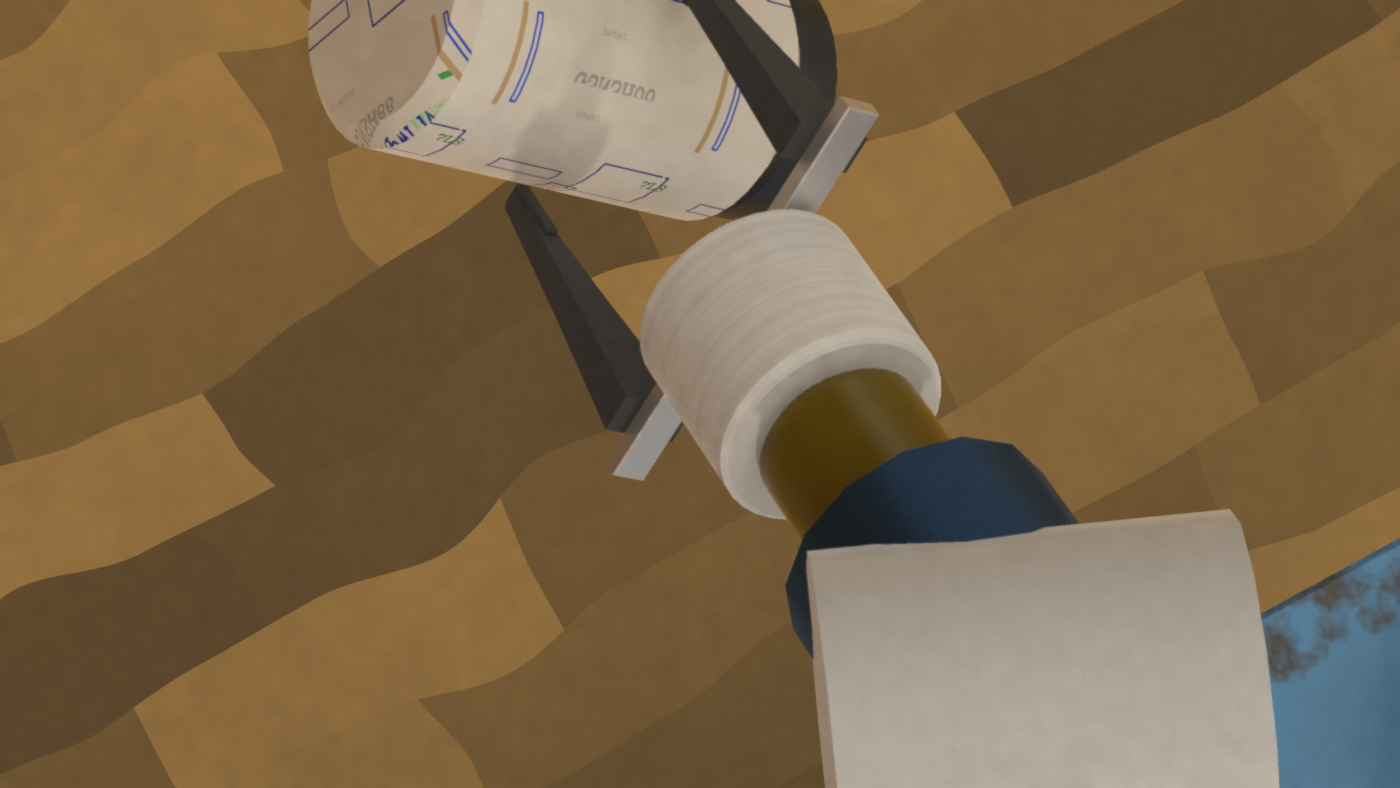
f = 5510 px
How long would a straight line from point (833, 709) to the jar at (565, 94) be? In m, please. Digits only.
0.27

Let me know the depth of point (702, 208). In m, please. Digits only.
1.62

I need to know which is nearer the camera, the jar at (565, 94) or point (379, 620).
jar at (565, 94)

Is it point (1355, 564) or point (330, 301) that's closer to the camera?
point (1355, 564)

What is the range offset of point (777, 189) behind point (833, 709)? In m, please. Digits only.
0.26

